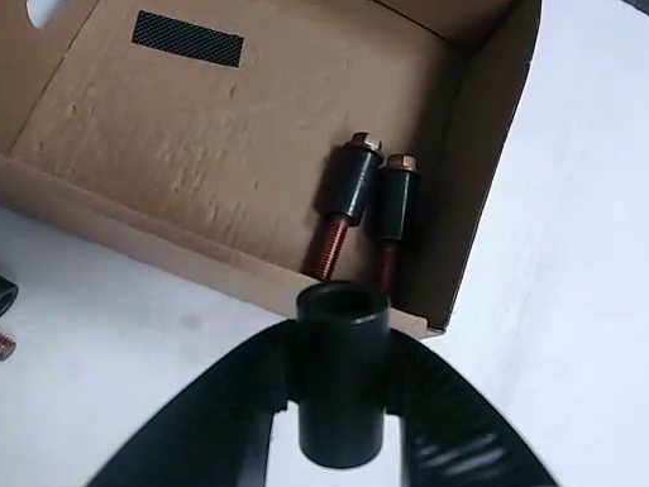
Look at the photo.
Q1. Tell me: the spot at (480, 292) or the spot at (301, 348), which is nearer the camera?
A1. the spot at (301, 348)

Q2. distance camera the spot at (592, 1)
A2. 35.4 cm

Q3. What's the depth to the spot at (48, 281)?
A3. 24.6 cm

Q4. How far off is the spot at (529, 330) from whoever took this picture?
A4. 28.5 cm

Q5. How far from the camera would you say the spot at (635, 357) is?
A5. 29.3 cm

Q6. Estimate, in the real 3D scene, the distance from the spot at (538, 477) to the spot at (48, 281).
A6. 21.9 cm

